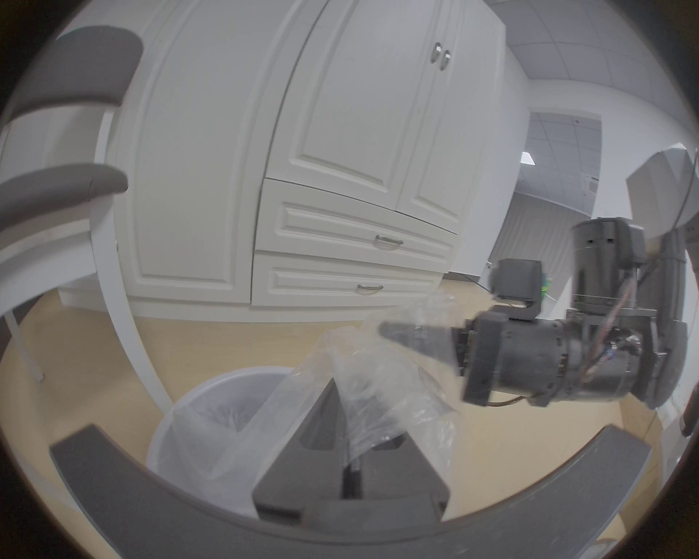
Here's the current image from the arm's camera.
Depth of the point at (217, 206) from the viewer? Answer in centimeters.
37.8 centimeters
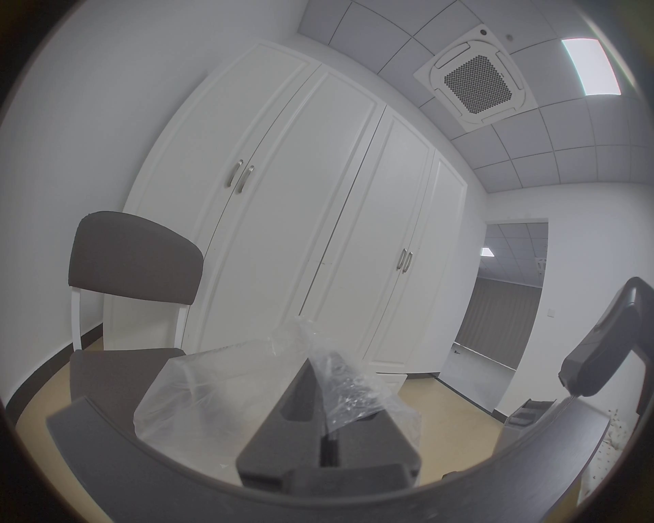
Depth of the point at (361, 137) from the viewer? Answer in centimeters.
68.3 centimeters
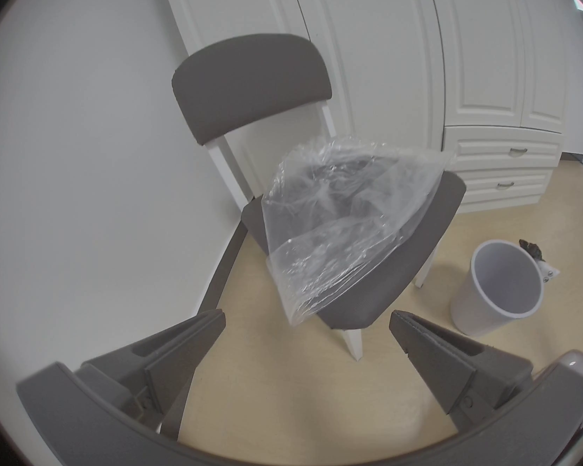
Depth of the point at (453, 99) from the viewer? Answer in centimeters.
36.1 centimeters
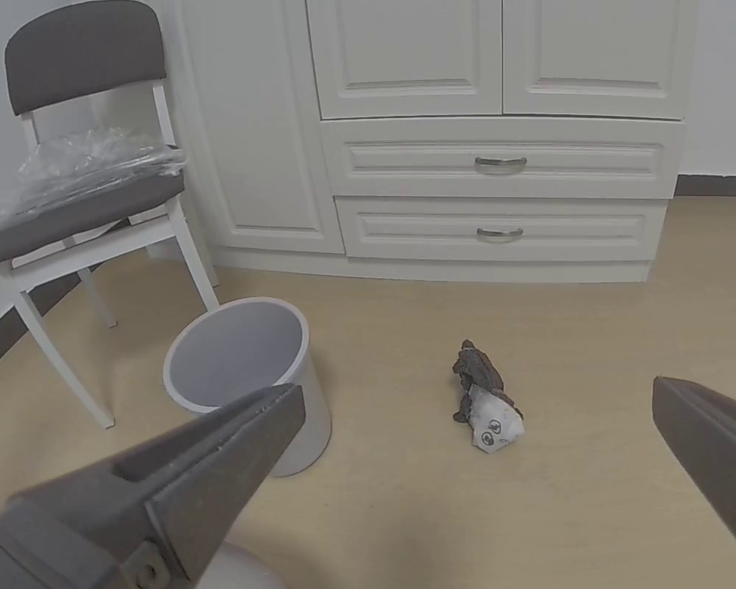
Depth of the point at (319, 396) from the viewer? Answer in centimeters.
65.8 centimeters
